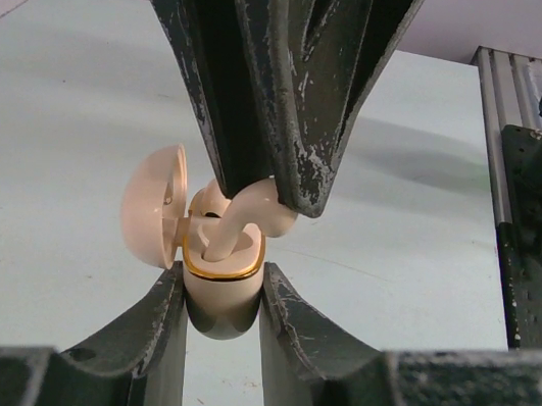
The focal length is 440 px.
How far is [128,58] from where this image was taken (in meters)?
0.594

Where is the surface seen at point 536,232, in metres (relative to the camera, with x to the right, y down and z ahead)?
(0.256, 0.029, 0.447)

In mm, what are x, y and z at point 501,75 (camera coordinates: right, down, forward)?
(334, -184, 674)

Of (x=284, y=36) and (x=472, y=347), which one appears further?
(x=472, y=347)

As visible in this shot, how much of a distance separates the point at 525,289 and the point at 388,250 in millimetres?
121

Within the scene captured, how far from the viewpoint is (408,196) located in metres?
0.473

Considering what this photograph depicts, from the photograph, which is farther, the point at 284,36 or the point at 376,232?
the point at 376,232

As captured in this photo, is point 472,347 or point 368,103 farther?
point 368,103

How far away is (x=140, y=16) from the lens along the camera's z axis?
681mm

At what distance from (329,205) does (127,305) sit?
218 mm

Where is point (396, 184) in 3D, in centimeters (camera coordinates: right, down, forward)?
(13.3, -2.0, 48.4)

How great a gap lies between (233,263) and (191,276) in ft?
0.038

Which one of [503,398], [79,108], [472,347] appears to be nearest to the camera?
[503,398]

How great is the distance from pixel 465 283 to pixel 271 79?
1.226ft

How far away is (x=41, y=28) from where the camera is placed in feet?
2.053

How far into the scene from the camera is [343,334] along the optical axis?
0.295 ft

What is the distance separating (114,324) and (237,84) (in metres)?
0.061

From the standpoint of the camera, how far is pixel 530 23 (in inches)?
26.94

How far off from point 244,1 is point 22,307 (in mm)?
334

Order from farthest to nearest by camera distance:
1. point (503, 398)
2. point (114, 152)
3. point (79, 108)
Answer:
point (79, 108)
point (114, 152)
point (503, 398)

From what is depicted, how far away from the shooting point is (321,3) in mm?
94

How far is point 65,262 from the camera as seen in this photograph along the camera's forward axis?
0.363 meters

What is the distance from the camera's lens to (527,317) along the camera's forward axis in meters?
0.384
